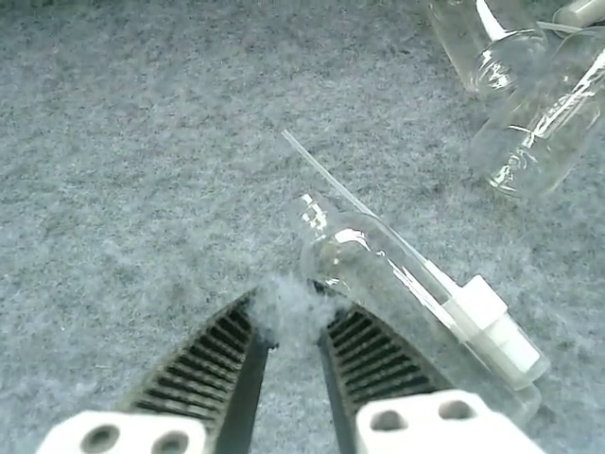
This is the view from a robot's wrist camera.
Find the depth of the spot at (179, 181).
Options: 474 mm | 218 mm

218 mm

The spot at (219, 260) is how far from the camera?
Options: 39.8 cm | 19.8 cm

19.8 cm

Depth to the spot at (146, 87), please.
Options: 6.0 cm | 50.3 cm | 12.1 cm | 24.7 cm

24.7 cm

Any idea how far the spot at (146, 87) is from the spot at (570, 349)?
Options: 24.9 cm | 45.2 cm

24.9 cm

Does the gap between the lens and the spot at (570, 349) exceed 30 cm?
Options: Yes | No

No

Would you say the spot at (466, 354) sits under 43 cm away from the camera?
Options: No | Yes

Yes

